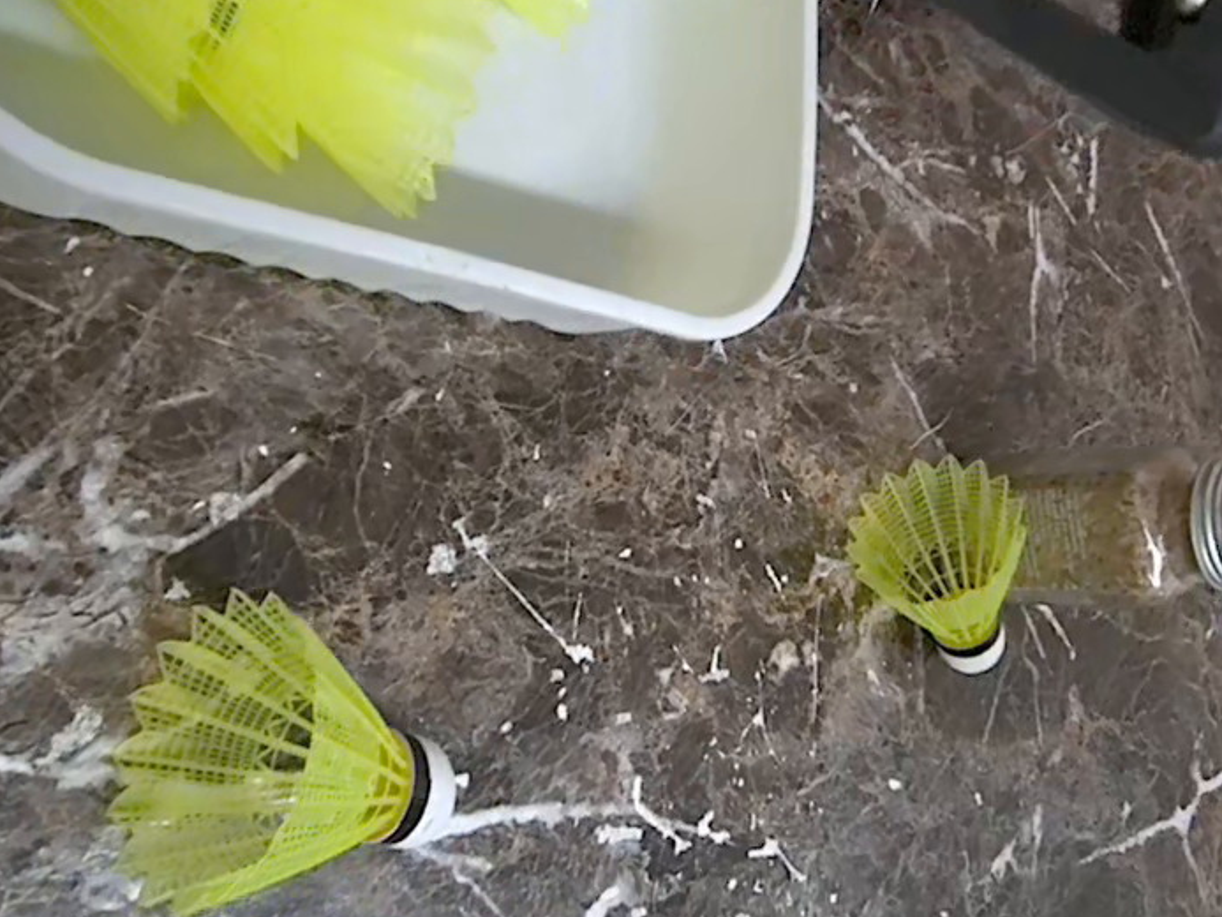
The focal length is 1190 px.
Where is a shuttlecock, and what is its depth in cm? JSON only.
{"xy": [940, 524], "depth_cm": 44.5}
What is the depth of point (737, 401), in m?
0.417
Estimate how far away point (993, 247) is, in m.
0.531
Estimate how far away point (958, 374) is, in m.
0.505
